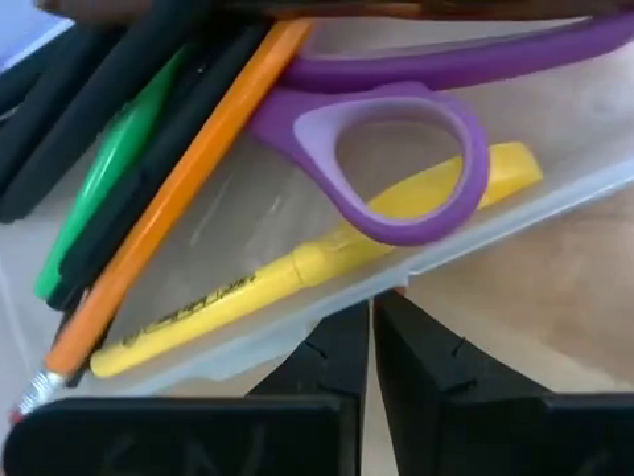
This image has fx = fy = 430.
viewer distance to the orange pencil at 169,198 ... 0.106 meters
the yellow highlighter at 313,265 vs point 432,419 nearer ... point 432,419
measured depth of the green pen at 106,171 ... 0.114 meters
more remote of point 419,337 and point 419,111 ... point 419,111
